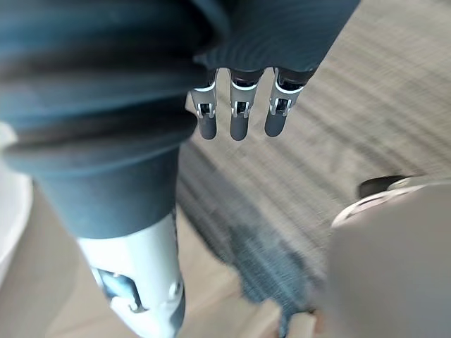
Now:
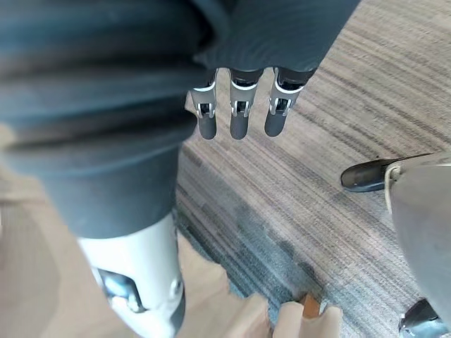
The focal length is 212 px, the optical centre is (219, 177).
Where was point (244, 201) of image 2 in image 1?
[255, 208]
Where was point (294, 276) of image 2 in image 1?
[302, 290]
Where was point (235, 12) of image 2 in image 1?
on the gripper
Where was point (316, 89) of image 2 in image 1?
[335, 102]
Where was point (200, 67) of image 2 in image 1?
on the gripper
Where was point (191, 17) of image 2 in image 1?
on the gripper
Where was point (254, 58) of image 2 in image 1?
on the gripper
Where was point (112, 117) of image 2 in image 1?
on the gripper
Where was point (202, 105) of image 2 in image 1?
on the gripper
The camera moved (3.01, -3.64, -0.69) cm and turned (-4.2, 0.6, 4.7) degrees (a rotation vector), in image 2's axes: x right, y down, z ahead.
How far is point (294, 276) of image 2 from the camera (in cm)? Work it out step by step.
Match in image 1: (302, 290)
Lens distortion: small
Without the rotation = (302, 290) rotated by (4.2, -0.6, -4.7) degrees = (305, 264)
Parallax in y = 264 − 276 = -12 px
Pixels from centre = 264 − 177 = 87 px
Depth = (focal length × move down − pixels from centre × move ahead) / parallax = (212 × (-3.64) − 87 × (-0.69)) / (-12) = (-771.68 − (-60.03)) / (-12) = -711.65 / (-12) = 59.3 cm
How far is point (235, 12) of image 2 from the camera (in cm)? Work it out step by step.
Match in image 1: it moves with the camera, so can't triangulate
Estimated depth ≈ 5.4 cm
